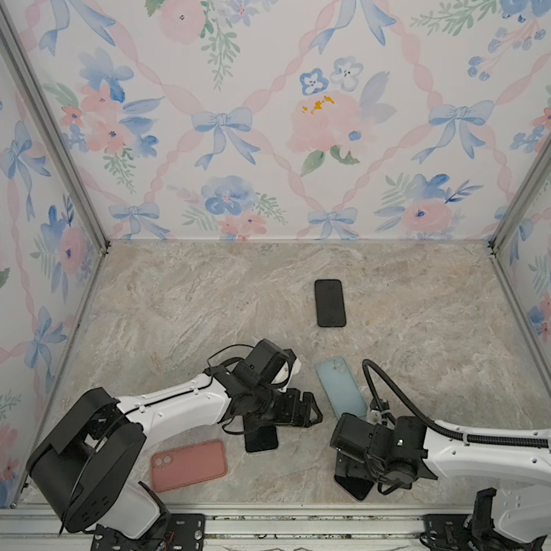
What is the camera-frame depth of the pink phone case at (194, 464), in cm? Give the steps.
Edges: (161, 472), (226, 455)
Real size ≈ 13.4 cm
Size in the image = sqrt((226 - 161)^2 + (472 - 455)^2) = 67 px
Focal length ≈ 410 px
Depth = focal length * real size / size in the image = 410 * 13.4 / 67 = 82.0 cm
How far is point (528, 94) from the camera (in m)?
0.927
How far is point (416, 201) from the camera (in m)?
1.162
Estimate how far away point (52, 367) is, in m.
1.010
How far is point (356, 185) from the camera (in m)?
1.119
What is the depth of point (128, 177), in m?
1.095
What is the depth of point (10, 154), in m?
0.855
